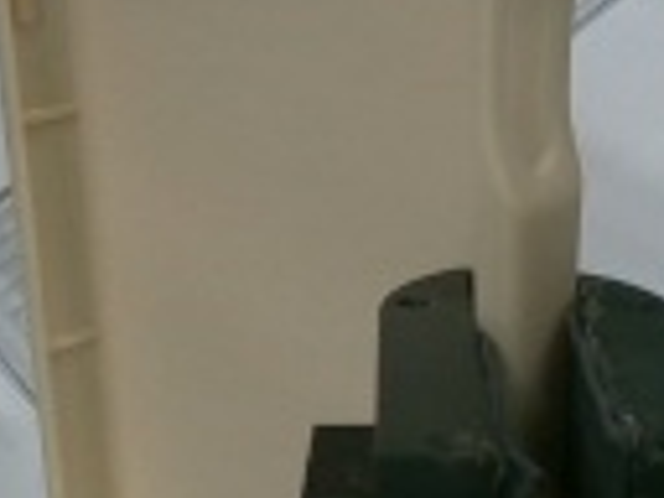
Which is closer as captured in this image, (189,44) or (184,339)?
(189,44)

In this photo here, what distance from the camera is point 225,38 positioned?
13.4 cm

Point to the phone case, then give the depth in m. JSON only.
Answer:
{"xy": [287, 70], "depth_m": 0.128}

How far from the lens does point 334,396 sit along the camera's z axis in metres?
0.147

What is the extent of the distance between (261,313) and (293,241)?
0.015 metres

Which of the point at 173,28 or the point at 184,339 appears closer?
the point at 173,28

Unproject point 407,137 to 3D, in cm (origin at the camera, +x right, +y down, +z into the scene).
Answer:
(0.8, -1.1, 11.7)

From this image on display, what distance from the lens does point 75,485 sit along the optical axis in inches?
7.32

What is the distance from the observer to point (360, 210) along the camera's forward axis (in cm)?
12.9

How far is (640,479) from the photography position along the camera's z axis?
0.073 m

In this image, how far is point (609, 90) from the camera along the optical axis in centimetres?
33.3

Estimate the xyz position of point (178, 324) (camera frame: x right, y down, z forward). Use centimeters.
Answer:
(-2.2, 1.1, 16.7)

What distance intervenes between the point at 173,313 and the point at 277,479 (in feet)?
0.093

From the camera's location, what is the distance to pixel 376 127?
120 millimetres

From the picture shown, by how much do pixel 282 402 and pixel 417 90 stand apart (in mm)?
60

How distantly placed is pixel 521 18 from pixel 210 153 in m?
0.068

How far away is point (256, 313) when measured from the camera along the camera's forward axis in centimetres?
15.4
